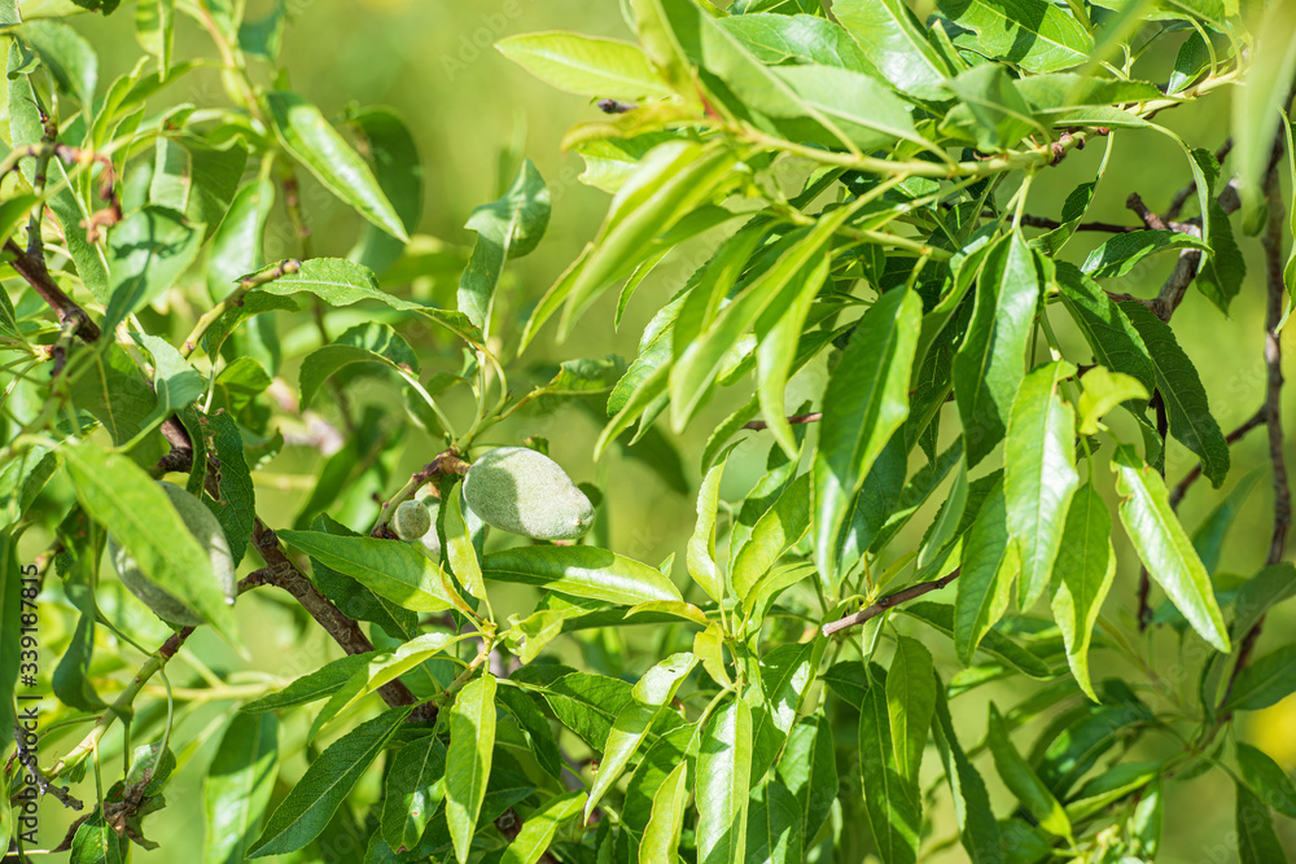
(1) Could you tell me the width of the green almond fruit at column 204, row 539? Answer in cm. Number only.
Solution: 3
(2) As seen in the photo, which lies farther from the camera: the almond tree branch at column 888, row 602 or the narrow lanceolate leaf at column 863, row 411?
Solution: almond tree branch
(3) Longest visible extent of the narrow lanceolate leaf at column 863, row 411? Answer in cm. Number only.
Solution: 6
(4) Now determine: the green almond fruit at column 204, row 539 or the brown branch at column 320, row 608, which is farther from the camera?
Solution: brown branch
